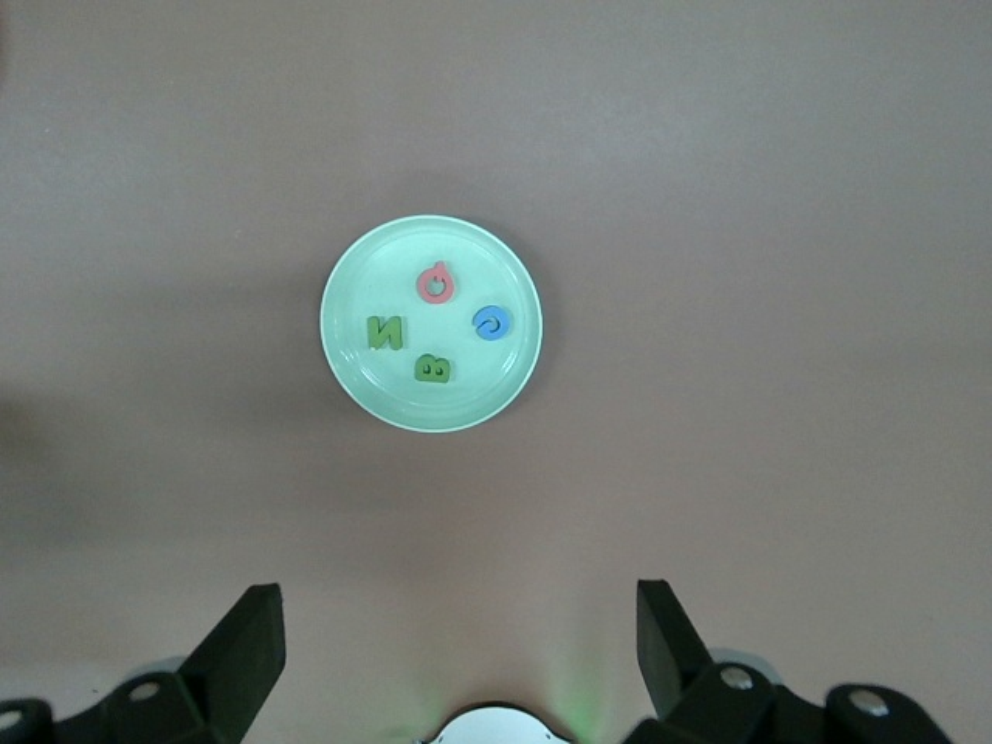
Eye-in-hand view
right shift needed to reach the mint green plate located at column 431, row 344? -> No.
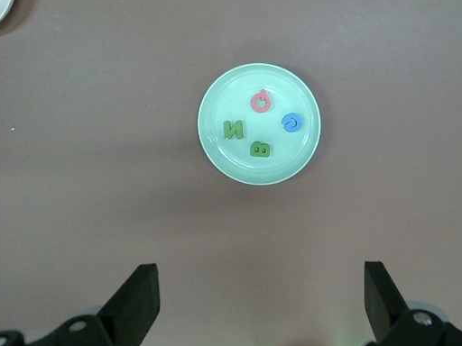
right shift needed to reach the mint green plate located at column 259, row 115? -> No.
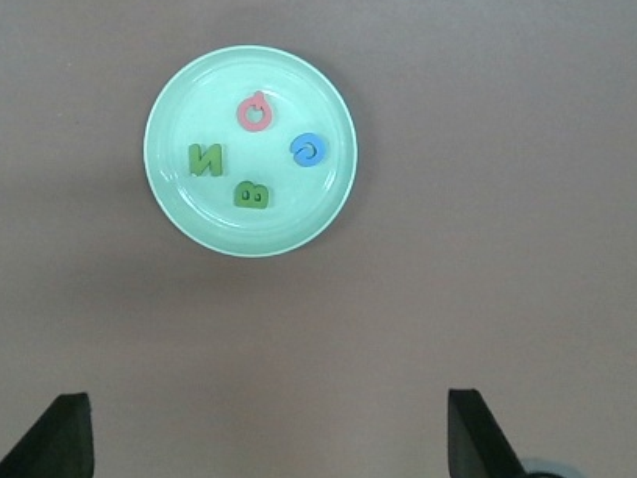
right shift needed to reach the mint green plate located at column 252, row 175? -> No.
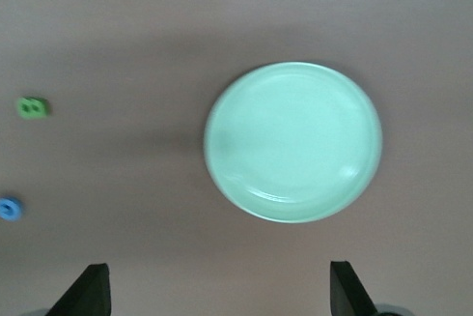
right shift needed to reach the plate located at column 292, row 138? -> Yes.
